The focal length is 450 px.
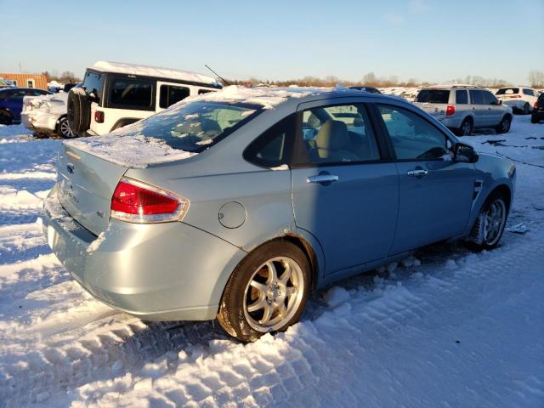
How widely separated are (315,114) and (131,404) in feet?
7.24

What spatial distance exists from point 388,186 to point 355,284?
0.95 metres

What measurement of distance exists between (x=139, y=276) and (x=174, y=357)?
661 millimetres

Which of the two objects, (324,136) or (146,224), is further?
(324,136)

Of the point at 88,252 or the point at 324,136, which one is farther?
the point at 324,136

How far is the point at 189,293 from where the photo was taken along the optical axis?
8.55ft

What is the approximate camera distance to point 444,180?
4.02m

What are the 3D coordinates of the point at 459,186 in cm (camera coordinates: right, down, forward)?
(177, -16, 421)

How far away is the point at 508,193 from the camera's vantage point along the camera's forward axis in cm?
495

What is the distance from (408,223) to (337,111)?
1130mm

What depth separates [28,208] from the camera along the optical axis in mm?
5684

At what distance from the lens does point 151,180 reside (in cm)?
247

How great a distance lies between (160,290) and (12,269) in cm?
207

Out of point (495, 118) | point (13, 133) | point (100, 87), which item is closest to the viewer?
point (100, 87)

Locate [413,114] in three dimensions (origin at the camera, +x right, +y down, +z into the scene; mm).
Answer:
(1270, -805, 3996)

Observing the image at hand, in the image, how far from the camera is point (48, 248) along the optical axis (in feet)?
14.1

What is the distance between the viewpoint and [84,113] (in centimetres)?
859

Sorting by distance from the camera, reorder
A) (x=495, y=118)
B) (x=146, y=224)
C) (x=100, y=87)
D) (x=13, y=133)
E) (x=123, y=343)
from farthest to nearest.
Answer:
1. (x=495, y=118)
2. (x=13, y=133)
3. (x=100, y=87)
4. (x=123, y=343)
5. (x=146, y=224)

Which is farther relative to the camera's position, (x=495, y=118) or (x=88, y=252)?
(x=495, y=118)

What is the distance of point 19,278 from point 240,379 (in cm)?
226

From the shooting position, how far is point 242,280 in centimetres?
277

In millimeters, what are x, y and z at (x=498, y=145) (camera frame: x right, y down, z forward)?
(6346, -1631, 12477)

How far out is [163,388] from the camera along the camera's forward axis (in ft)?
8.11
